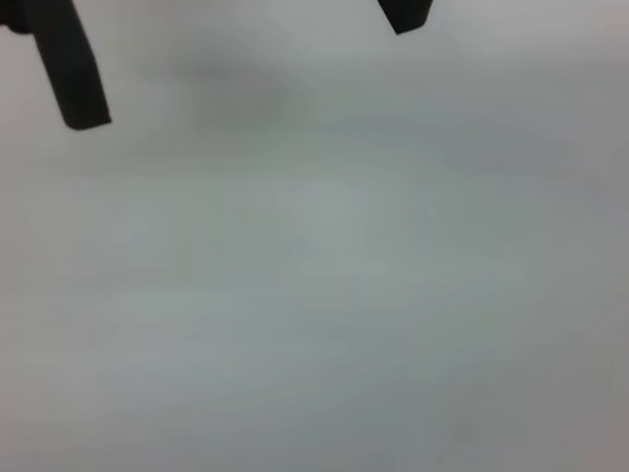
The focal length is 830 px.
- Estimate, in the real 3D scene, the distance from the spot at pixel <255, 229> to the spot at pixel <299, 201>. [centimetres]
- 1.6 centimetres
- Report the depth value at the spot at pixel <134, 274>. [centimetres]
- 25.1 centimetres
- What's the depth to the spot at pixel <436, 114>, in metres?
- 0.274 metres
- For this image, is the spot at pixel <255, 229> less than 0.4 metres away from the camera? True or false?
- True
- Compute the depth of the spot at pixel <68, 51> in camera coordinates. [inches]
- 6.2 inches
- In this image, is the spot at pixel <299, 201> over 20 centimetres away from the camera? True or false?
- True
